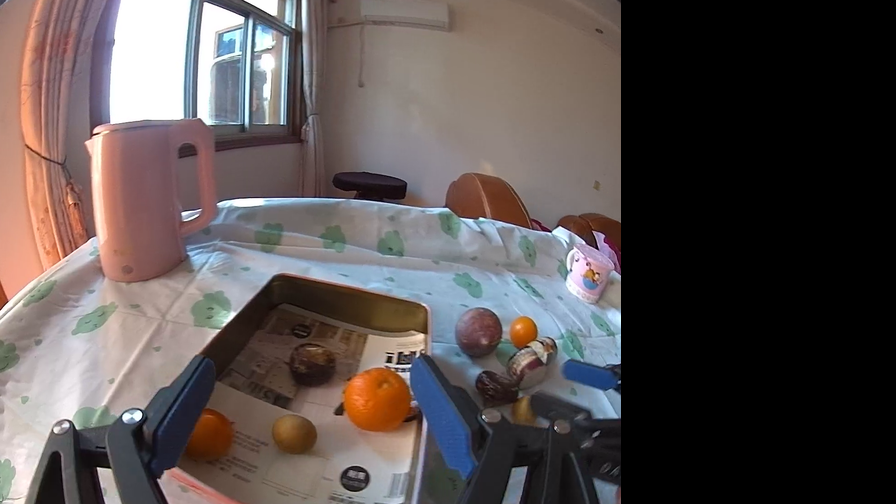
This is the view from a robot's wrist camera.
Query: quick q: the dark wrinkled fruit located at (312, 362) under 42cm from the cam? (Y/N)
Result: Y.
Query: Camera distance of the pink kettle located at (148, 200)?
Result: Approx. 31.3cm.
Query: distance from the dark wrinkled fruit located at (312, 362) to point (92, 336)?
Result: Approx. 23.7cm.
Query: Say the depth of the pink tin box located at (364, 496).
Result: Approx. 11.3cm.
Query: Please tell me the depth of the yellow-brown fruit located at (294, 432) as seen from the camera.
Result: Approx. 13.6cm.
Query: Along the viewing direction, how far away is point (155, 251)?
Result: Approx. 33.4cm.
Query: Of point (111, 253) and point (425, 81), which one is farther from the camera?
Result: Point (425, 81).
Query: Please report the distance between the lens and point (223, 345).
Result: Approx. 19.0cm.
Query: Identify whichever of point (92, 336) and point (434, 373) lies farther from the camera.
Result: Point (92, 336).
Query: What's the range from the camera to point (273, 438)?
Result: Approx. 14.1cm.
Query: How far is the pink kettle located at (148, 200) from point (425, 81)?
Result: Approx. 253.7cm.
